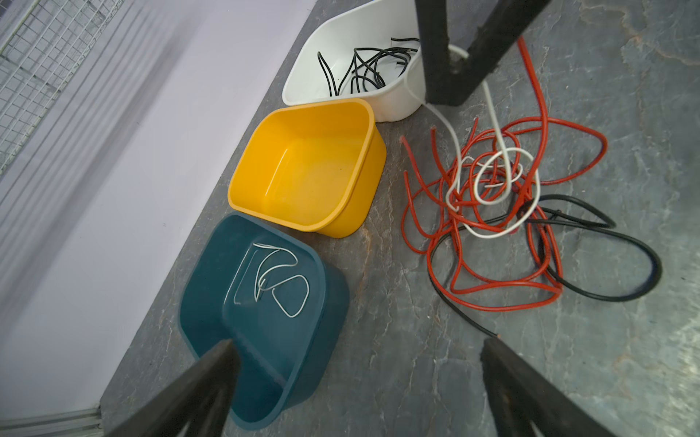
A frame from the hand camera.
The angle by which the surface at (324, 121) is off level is 84°.
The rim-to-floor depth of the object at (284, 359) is 62 millimeters.
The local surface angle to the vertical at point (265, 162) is 11°.
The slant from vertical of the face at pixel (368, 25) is 3°.
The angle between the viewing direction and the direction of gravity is 40°.
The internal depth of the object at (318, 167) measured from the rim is 62 millimeters.
